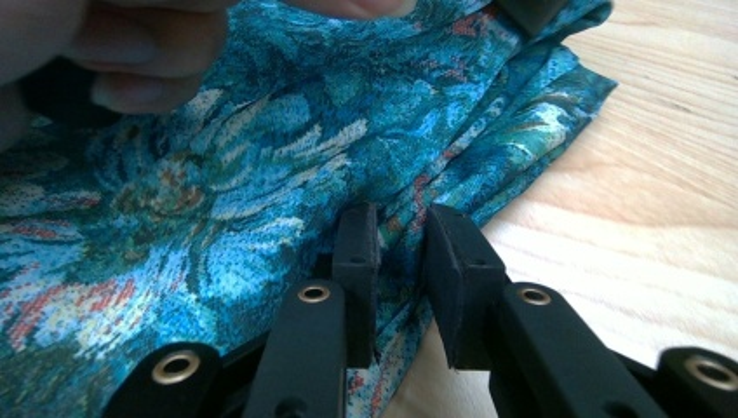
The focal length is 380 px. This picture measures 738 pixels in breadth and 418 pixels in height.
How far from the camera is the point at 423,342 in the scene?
0.275 ft

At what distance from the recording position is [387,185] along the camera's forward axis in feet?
0.313

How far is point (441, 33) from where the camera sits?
11.2 cm

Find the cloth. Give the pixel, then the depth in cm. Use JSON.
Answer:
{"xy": [261, 175], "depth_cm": 9.5}

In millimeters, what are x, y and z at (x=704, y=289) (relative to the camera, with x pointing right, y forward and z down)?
(96, 107, 23)

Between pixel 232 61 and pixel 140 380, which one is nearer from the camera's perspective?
pixel 140 380

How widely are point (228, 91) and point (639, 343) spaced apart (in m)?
0.136

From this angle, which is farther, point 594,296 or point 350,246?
point 594,296

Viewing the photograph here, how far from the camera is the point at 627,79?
156 mm

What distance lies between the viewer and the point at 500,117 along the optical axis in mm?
118

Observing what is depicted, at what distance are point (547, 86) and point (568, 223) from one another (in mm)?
46

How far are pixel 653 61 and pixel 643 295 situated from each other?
0.370 feet

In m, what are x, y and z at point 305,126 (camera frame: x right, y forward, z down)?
(-0.017, 0.100, -0.022)

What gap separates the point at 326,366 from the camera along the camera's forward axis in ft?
0.169

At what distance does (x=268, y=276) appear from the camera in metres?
0.079

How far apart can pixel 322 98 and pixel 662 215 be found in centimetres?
11.3

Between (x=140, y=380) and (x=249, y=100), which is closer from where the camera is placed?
(x=140, y=380)

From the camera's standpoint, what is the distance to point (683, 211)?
4.77 inches
